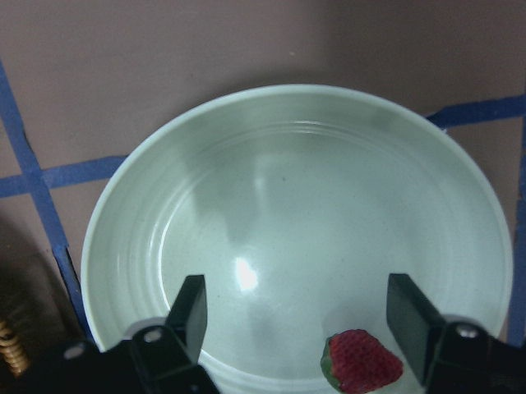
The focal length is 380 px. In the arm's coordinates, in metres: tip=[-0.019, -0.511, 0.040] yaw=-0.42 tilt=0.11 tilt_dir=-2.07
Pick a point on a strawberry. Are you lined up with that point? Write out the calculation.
Strawberry: pixel (358, 365)
Where the gripper would land: (294, 250)
Error right in the image ≈ 0.032 m
Error up in the image ≈ -0.054 m
Image right, in the arm's axes = (cos(yaw), sin(yaw)) = (cos(-0.42), sin(-0.42)) = (0.913, -0.408)
Image up, in the arm's axes = (-sin(yaw), cos(yaw)) = (0.408, 0.913)
Move = error right · image right + error up · image up = 0.032 · (0.913, -0.408) + (-0.054) · (0.408, 0.913) = (0.007, -0.062) m
New position = tip + move = (-0.019, -0.511) + (0.007, -0.062) = (-0.012, -0.573) m
Length of the move = √(0.007² + (-0.062)²) = 0.062 m
Lined up (within 0.02 m)? 0.062 ≥ 0.02, so no
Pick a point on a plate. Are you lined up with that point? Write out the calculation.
Plate: pixel (292, 193)
Where the gripper would land: (294, 250)
Error right in the image ≈ 0.000 m
Error up in the image ≈ 0.030 m
Image right, in the arm's axes = (cos(yaw), sin(yaw)) = (cos(-0.42), sin(-0.42)) = (0.913, -0.408)
Image up, in the arm's axes = (-sin(yaw), cos(yaw)) = (0.408, 0.913)
Move = error right · image right + error up · image up = 0.000 · (0.913, -0.408) + 0.030 · (0.408, 0.913) = (0.012, 0.027) m
New position = tip + move = (-0.019, -0.511) + (0.012, 0.027) = (-0.007, -0.484) m
Length of the move = √(0.012² + 0.027²) = 0.030 m
Lined up (within 0.02 m)? 0.030 ≥ 0.02, so no
